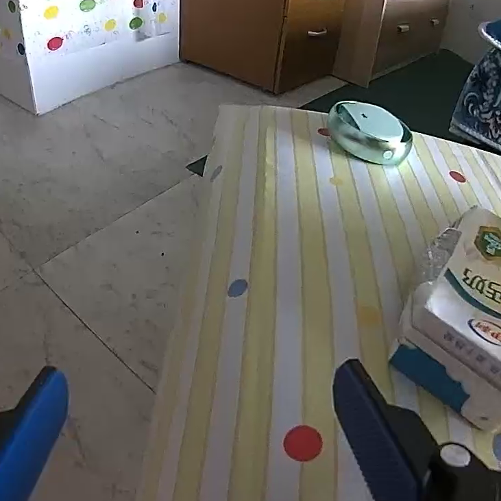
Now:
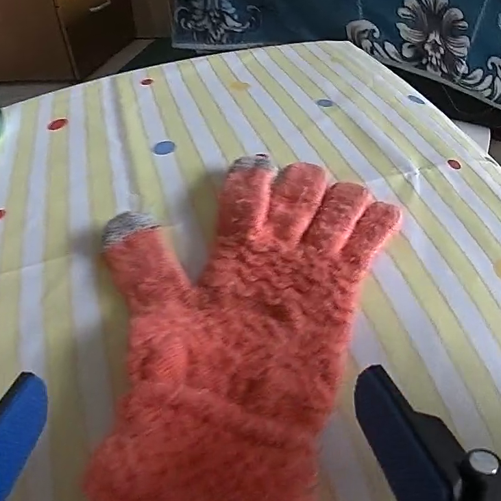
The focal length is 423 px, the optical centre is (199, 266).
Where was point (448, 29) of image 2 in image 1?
out of view
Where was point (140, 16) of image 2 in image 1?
[342, 56]
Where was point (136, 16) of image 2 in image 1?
[338, 53]
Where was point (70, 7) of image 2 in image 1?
[295, 24]
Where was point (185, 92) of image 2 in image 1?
out of view
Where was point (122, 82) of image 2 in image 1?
[491, 163]
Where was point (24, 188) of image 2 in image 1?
hidden
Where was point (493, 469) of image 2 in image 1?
on the gripper
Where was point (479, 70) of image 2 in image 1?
out of view
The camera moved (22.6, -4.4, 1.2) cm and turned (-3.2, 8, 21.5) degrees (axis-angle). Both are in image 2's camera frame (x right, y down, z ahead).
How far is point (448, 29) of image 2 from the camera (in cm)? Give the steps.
Same point in image 1: out of view, so can't triangulate
Depth ≈ 36.5 cm
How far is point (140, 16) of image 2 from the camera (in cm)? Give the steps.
Same point in image 1: (342, 56)
Lens distortion: too large to triangulate
Depth ≈ 134.0 cm
